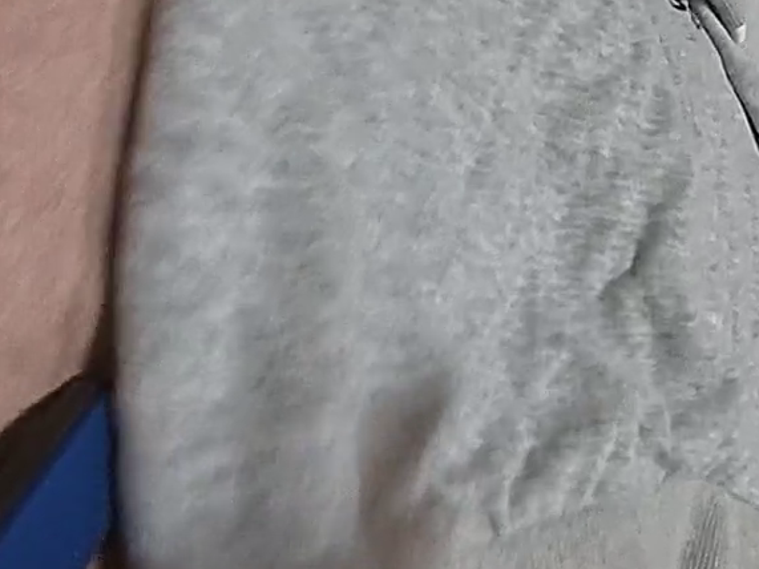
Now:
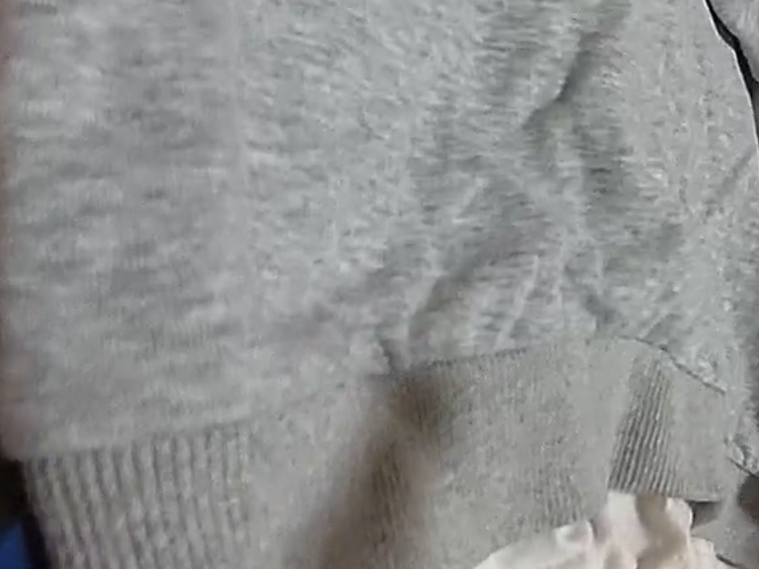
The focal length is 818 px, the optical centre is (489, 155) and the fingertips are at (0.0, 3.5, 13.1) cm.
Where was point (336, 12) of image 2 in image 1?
[445, 228]
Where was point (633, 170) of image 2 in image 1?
[696, 332]
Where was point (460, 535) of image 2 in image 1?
out of view
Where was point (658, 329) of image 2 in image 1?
[717, 469]
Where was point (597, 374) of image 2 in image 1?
[664, 515]
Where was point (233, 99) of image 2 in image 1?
[349, 342]
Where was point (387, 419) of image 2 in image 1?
out of view
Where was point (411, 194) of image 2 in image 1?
[504, 374]
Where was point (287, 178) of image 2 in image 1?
[405, 392]
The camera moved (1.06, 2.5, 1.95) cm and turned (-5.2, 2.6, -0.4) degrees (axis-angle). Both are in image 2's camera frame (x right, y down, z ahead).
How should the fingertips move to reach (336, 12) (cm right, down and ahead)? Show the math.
Match in image 1: (445, 228)
Lens distortion: small
Without the rotation = (445, 228) rotated by (5.2, -2.6, 0.4) degrees = (408, 153)
Parallax in y = 153 - 12 = 141 px
Pixels from centre = 153 - 155 = -2 px
Depth = (focal length * move down - pixels from centre * move ahead) / parallax = (818 * 2.5 - (-2) * 1.95) / 141 = (2045 - (-3.9)) / 141 = 2048.9 / 141 = 14.5 cm
Right of the camera = (x - centre x) * depth / focal length = (336 - 489) * 14.5 / 818 = -2.7 cm
Down from the camera = (y - centre y) * depth / focal length = (12 - 155) * 14.5 / 818 = -2.5 cm
Offset = (right, down, depth) - fingertips = (-2.7, -2.5, 14.5) - (0.0, 3.5, 13.1) = (-2.7, -6.0, 1.4) cm
Would closing now pinch that exact spot? no
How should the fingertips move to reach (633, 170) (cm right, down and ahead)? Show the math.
Match in image 1: (696, 332)
Lens distortion: too large to triangulate
Depth: about 19.8 cm
Right of the camera = (x - centre x) * depth / focal length = (633 - 489) * 19.8 / 818 = 3.5 cm
Down from the camera = (y - centre y) * depth / focal length = (170 - 155) * 19.8 / 818 = 0.4 cm
Offset = (right, down, depth) - fingertips = (3.5, 0.4, 19.8) - (0.0, 3.5, 13.1) = (3.5, -3.1, 6.7) cm
Would closing now pinch that exact spot? no
